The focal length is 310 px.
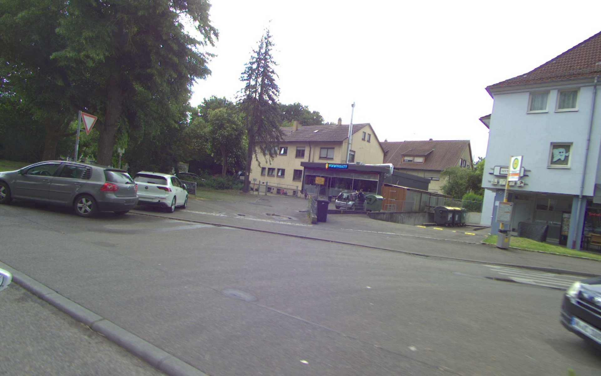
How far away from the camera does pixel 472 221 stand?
2765 centimetres

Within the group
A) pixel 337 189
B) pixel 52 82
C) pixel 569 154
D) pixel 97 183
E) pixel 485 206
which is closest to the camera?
pixel 97 183

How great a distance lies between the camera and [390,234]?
13.1 metres

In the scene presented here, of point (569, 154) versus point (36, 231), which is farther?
point (569, 154)

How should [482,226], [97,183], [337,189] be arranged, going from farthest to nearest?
1. [337,189]
2. [482,226]
3. [97,183]

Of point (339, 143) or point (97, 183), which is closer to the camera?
point (97, 183)

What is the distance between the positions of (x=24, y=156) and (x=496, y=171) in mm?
40714

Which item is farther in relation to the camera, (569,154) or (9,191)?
(569,154)

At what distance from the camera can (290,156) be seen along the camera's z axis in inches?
1550

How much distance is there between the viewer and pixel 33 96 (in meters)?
14.9

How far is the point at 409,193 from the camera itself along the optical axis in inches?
1108

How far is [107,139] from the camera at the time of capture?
1677cm

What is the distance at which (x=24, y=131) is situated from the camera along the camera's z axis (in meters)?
30.5

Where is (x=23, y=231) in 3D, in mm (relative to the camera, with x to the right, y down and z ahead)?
(-5651, 680, 6266)

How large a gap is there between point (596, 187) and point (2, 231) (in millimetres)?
23286

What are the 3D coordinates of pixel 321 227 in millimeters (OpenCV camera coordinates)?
(859, 1278, 13142)

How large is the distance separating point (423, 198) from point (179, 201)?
24.7 metres

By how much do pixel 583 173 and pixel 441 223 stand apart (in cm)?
840

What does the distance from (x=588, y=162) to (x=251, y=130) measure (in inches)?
954

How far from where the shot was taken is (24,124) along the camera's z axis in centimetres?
3038

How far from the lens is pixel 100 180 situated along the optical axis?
8.83m

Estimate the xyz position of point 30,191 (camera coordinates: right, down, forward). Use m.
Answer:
(-7.75, -0.14, 8.81)

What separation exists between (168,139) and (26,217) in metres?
26.2
